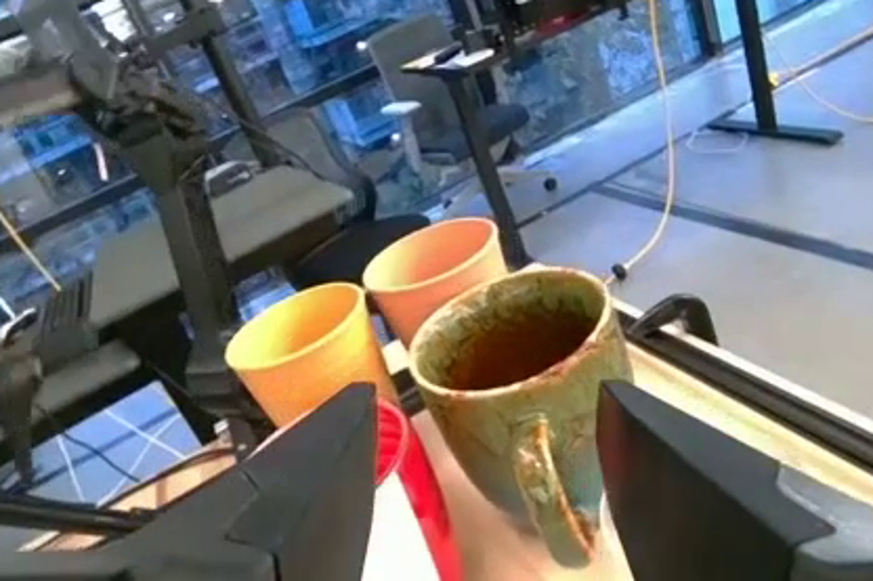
how far forward must the claw go to be level with the red cup at [401, 542] Around 0.135 m
To center the gripper on the red cup at [401, 542], go left or right? Left
